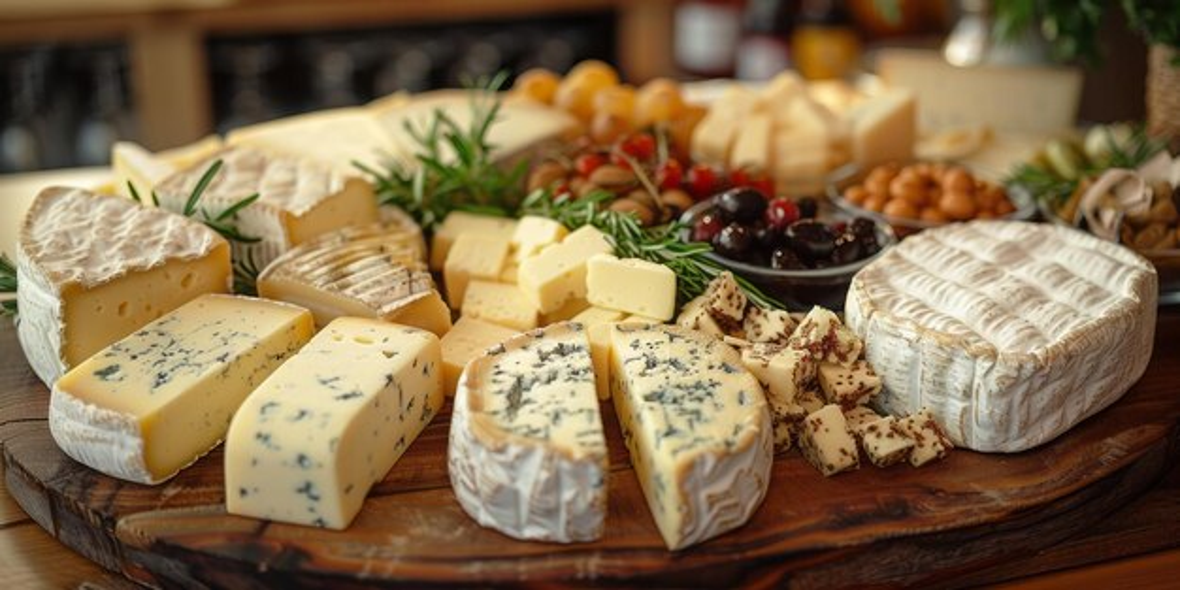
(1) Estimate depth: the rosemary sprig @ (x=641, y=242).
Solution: 0.853 metres
